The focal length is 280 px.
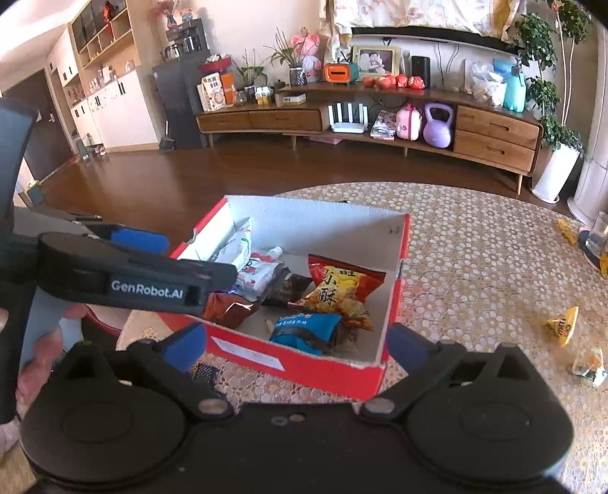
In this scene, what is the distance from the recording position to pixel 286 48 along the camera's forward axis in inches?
64.46

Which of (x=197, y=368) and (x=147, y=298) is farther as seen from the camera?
(x=197, y=368)

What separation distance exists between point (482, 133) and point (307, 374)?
1582 mm

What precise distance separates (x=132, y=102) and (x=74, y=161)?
8.550 feet

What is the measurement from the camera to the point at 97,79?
269.7 cm

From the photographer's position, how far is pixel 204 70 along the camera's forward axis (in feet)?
6.29

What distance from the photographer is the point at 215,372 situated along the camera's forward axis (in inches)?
12.95

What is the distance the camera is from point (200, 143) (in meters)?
2.30

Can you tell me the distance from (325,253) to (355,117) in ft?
5.30

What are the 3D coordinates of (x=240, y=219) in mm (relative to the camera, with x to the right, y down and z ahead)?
(-94, -64, 452)

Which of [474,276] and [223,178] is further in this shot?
[223,178]

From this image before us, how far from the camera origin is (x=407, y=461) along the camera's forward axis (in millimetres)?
39

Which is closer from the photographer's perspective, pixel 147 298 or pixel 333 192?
pixel 147 298

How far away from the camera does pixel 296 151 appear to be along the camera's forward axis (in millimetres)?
1954

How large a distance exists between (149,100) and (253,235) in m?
2.78

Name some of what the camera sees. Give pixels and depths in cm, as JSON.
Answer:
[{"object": "table", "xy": [474, 266], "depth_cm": 39.3}]

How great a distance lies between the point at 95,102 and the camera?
271.9 centimetres

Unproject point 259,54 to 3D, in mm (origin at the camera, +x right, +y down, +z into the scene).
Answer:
(-303, -1612, 1802)
